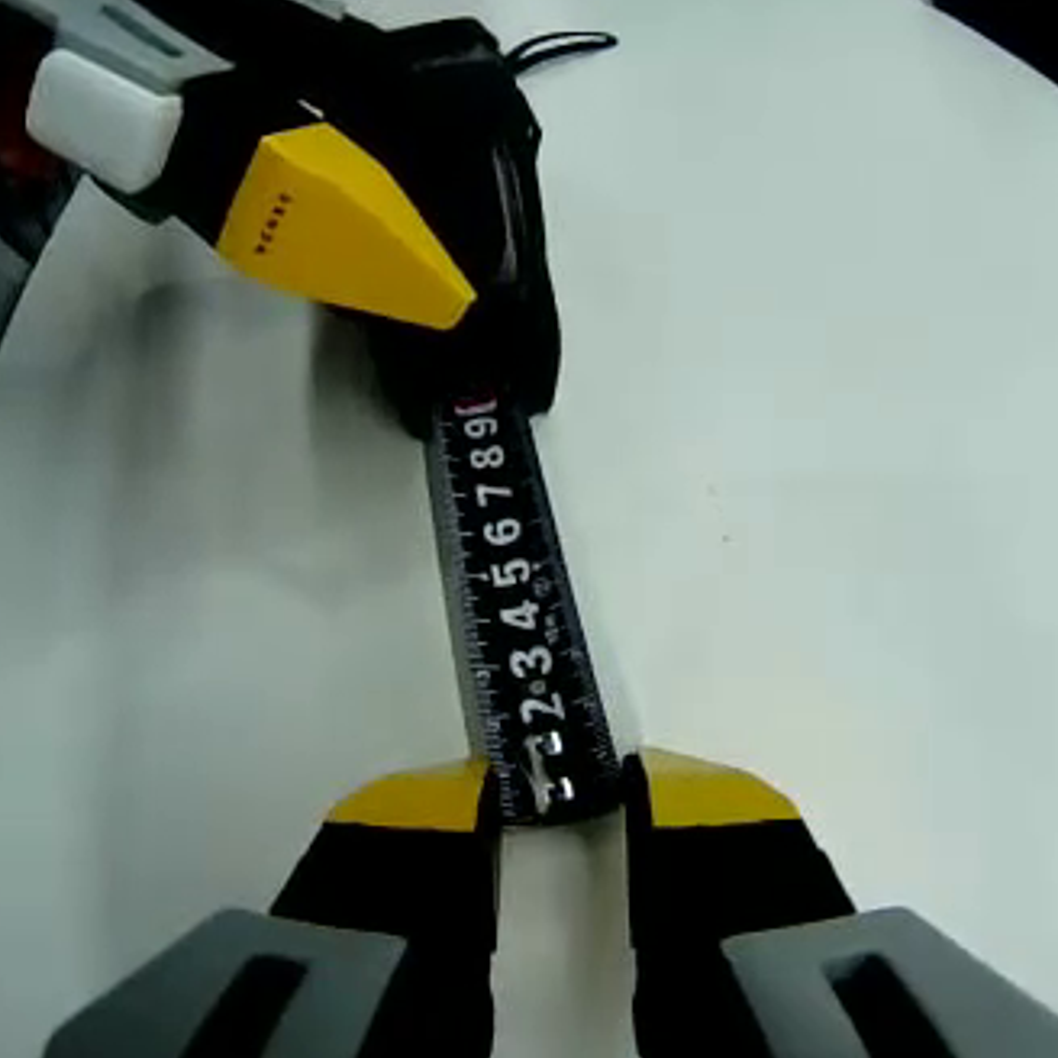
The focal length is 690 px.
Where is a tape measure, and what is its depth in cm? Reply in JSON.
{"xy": [533, 717], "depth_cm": 11.5}
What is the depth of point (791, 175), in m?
0.236
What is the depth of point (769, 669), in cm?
13.4
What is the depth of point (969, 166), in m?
0.242
